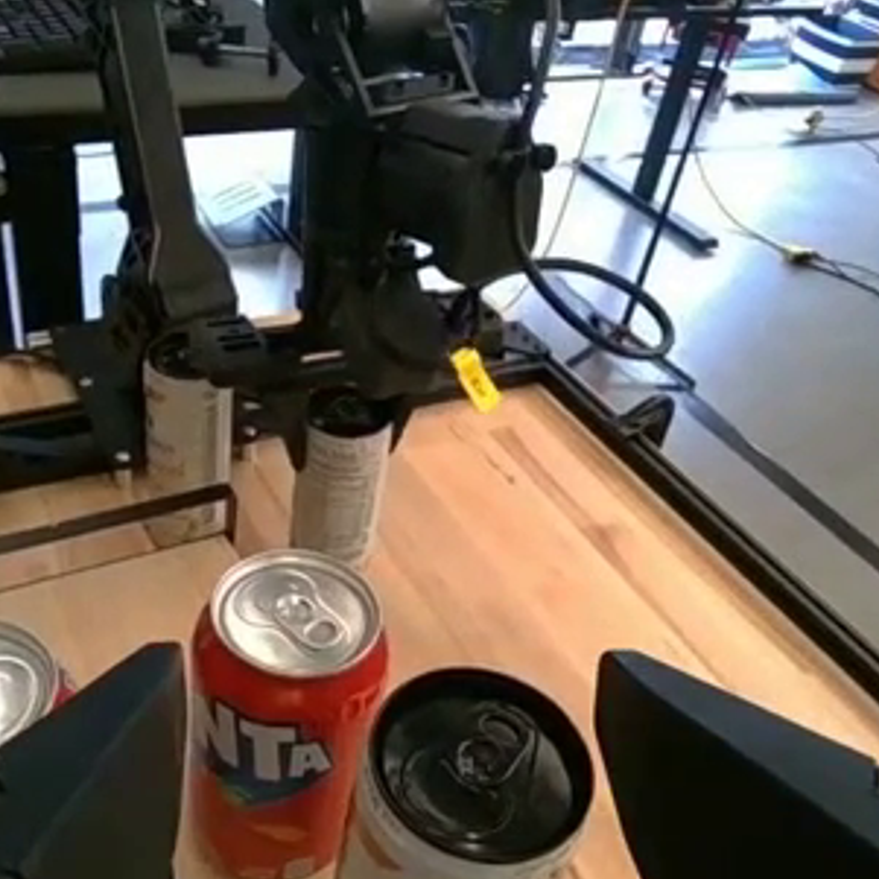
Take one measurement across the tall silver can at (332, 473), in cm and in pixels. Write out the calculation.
True size ≈ 5.1 cm
Edges: (303, 468), (383, 482)
Size in the image = √((383 - 303)² + (482 - 468)²) = 81 px
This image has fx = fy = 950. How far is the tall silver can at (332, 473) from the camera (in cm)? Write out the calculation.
Distance from the camera = focal length · true size / size in the image = 950 · 5.1 / 81 = 59.8 cm
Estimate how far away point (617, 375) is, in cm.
268.6
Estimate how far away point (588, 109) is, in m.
4.13
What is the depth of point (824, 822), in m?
0.07
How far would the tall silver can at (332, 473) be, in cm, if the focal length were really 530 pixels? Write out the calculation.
Distance from the camera = focal length · true size / size in the image = 530 · 5.1 / 81 = 33.4 cm
